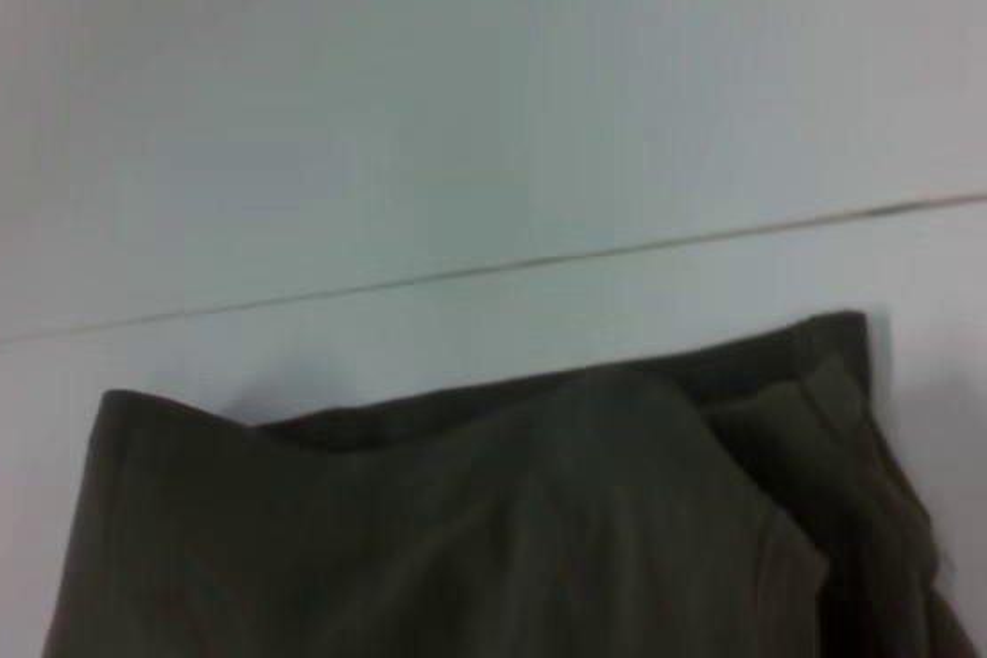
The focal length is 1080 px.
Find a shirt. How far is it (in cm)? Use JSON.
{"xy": [470, 531], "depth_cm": 27.2}
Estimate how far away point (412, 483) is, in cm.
30.5
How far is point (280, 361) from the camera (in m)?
0.391
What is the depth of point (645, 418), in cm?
25.9
